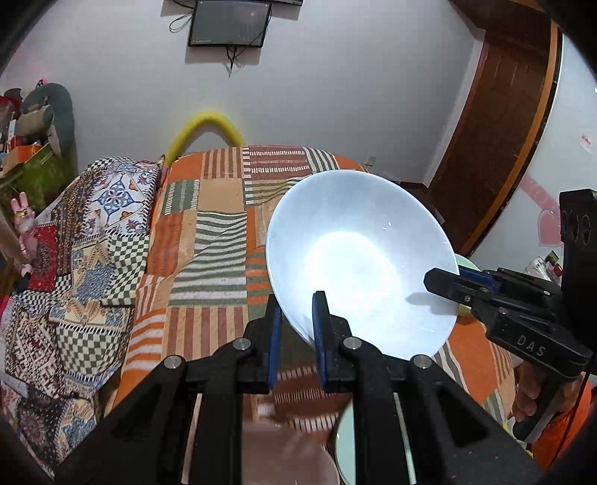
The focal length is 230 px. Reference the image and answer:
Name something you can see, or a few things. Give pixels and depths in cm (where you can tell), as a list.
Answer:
- large white bowl (358, 261): 17.8 cm
- wooden door (499, 122)
- patterned quilt (75, 283)
- screen (227, 22)
- orange striped patchwork cover (216, 238): 46.7 cm

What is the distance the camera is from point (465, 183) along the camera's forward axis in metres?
1.686

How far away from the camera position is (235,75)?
0.998m

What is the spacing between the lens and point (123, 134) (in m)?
0.945

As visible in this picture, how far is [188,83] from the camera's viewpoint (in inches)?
36.67

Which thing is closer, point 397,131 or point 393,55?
point 393,55

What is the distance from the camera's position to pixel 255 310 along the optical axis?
31.8cm

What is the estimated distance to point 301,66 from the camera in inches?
42.26

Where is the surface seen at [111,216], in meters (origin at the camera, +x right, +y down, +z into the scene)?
(-0.454, -0.059, 0.413)

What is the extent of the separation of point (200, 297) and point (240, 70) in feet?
4.092

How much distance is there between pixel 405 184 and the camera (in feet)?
7.043

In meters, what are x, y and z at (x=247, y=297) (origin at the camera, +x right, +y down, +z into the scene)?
(-0.078, 0.084, 0.330)

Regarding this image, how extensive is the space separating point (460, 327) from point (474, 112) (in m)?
2.180

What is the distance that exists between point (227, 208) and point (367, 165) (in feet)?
5.203

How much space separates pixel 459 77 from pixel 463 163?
875mm

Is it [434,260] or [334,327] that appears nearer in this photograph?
[334,327]

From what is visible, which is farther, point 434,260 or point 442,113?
point 442,113

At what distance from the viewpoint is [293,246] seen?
6.07 inches
